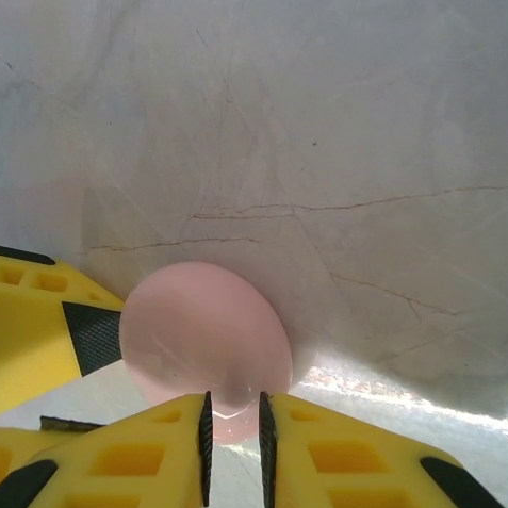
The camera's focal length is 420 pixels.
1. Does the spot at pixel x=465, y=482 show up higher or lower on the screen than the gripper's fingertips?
lower
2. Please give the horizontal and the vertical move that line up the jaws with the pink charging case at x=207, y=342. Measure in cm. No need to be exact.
left 1, then up 1
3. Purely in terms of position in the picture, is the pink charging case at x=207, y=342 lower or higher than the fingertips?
higher
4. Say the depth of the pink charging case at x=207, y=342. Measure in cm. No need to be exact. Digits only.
10
